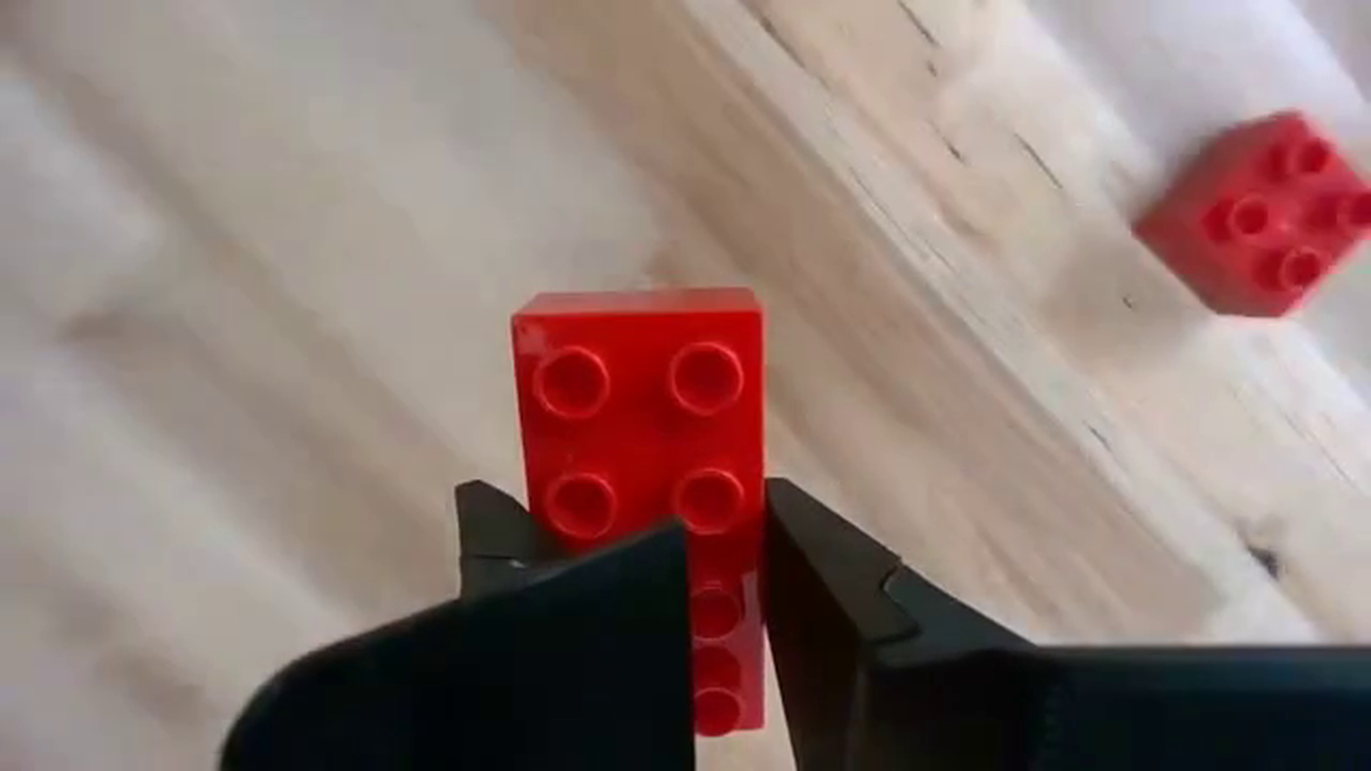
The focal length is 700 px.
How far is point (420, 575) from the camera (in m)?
0.177
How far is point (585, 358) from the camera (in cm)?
9.0
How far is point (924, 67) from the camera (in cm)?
16.0
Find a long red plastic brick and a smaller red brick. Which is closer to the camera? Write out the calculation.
Long red plastic brick: pixel (650, 472), depth ~ 9.5 cm
Smaller red brick: pixel (1258, 210), depth ~ 14.7 cm
Compare the depths: 9.5 < 14.7
Closer to the camera: long red plastic brick
